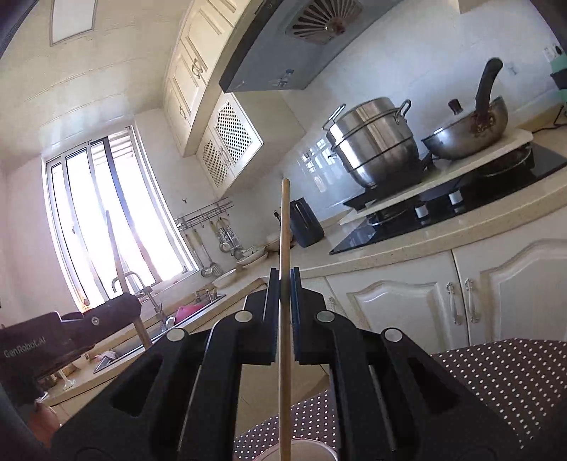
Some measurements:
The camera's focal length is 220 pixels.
depth to pixel <178, 142> (metres) = 1.5
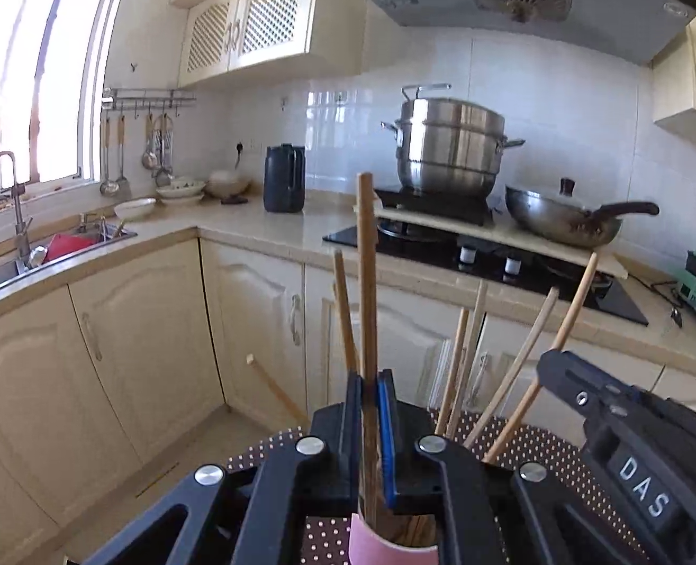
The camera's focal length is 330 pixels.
depth to pixel <412, 103> (metres) = 0.7
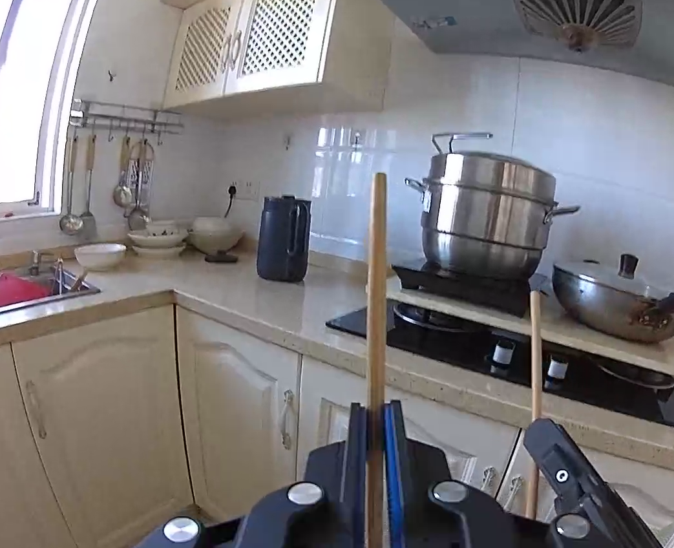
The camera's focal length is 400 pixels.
depth to pixel <339, 247> (metres) = 1.4
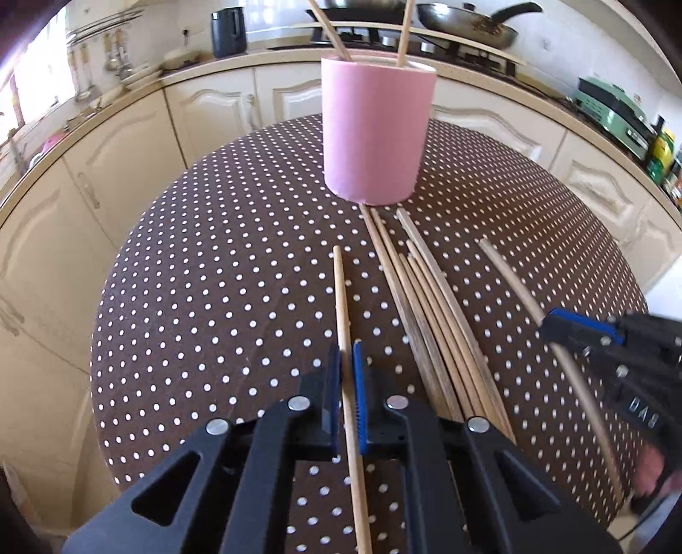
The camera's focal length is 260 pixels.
depth to pixel <316, 93> (metres) = 0.5
